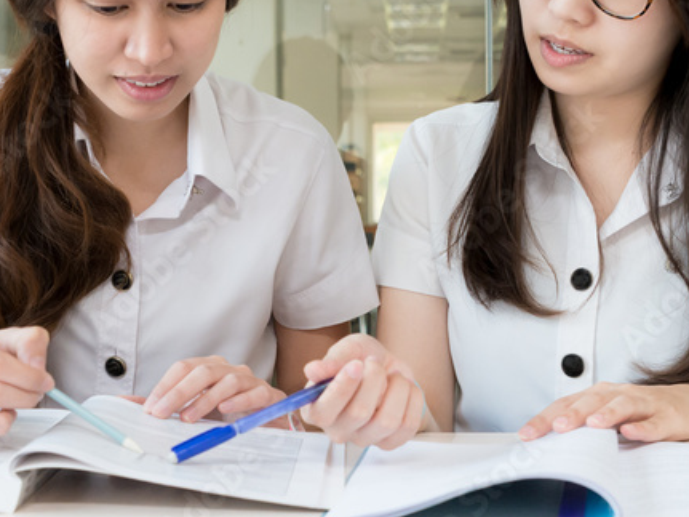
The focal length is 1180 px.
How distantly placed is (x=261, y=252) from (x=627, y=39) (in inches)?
18.5

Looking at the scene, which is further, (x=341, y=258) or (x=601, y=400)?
(x=341, y=258)

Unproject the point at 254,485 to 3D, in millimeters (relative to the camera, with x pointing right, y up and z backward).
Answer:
(-64, -163, -846)

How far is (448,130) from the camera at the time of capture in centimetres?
145

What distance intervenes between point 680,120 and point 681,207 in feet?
0.35

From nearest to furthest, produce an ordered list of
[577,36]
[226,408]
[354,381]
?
[354,381] → [226,408] → [577,36]

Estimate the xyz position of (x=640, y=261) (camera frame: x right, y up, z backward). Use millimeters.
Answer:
(330, -3, -1318)

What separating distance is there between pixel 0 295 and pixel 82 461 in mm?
487

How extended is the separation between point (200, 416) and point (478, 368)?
408mm

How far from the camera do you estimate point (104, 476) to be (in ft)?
2.96

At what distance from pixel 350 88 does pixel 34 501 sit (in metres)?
2.09

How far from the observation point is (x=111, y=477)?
0.90m

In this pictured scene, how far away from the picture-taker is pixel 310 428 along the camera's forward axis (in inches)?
50.8

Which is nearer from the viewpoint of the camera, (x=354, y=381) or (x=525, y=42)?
(x=354, y=381)

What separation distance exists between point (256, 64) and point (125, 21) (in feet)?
5.38

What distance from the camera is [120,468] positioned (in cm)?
82

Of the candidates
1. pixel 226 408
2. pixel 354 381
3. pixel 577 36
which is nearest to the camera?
pixel 354 381

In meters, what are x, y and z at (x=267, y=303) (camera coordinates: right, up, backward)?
(-0.09, -0.05, -1.40)

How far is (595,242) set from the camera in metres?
1.32

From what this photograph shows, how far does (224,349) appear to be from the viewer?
1387 millimetres

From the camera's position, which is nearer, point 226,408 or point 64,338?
point 226,408

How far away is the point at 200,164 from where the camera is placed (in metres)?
1.33

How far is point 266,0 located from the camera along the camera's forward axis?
2803 mm
